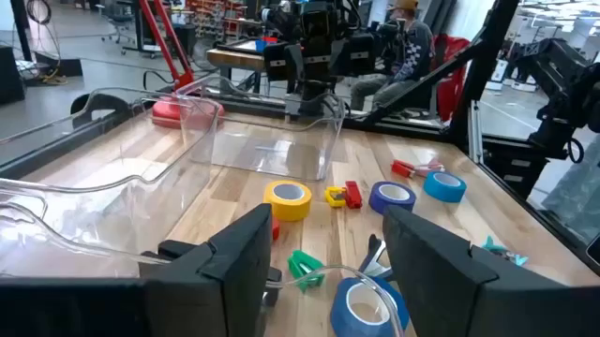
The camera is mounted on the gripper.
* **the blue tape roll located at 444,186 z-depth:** 44.9 cm
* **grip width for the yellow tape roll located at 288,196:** 5.5 cm
